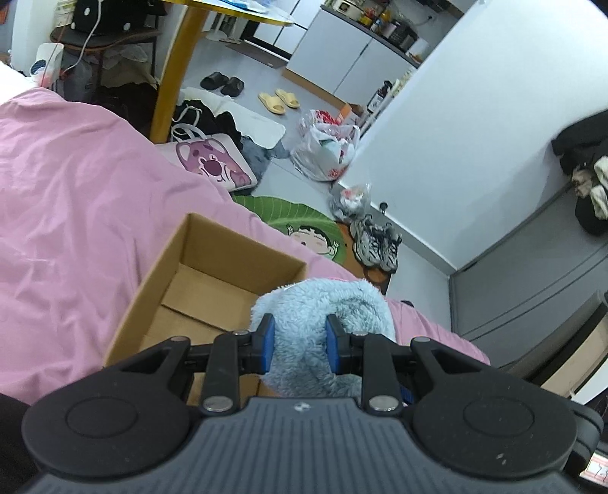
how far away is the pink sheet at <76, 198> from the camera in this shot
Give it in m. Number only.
0.314

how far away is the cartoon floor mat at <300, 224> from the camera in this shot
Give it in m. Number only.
1.196

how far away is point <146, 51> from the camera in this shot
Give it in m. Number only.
0.990

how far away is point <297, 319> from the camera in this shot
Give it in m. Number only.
0.145

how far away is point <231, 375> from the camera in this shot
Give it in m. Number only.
0.074

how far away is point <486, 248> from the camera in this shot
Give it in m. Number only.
1.386

